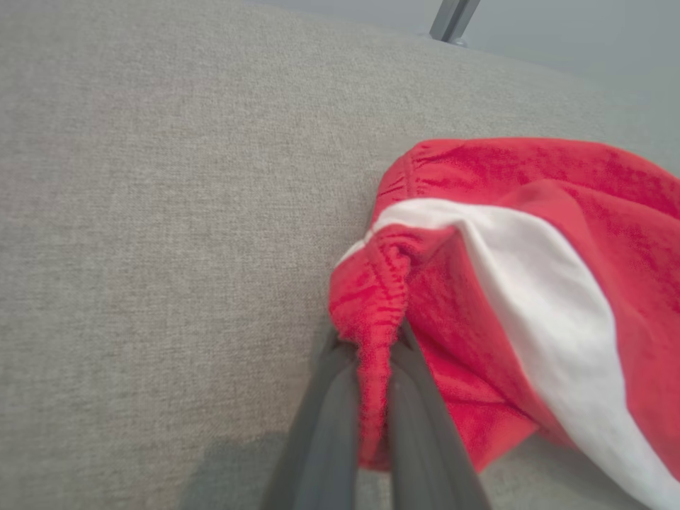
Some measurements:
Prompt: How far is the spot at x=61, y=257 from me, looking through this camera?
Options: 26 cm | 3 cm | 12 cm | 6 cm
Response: 12 cm

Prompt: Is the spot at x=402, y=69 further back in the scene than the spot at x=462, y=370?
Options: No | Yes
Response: Yes

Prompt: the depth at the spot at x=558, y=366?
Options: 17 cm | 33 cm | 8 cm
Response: 8 cm

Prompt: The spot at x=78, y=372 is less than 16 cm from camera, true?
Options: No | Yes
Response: Yes

